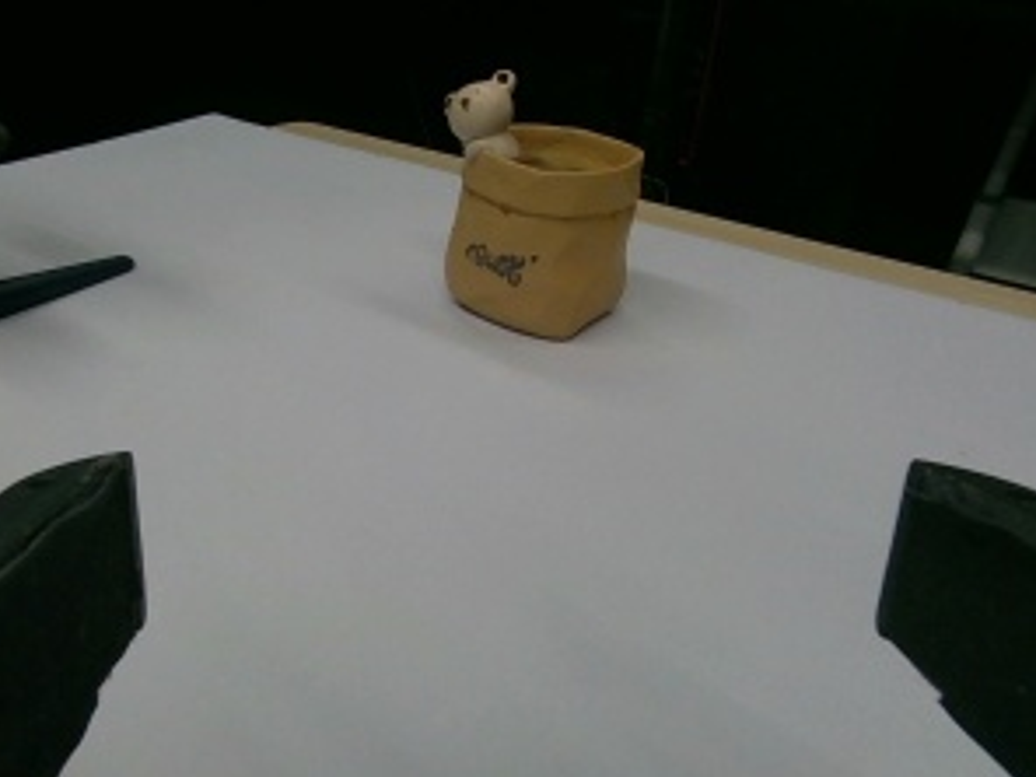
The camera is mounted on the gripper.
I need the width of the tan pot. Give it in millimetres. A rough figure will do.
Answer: 77
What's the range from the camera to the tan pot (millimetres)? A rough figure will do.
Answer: 316
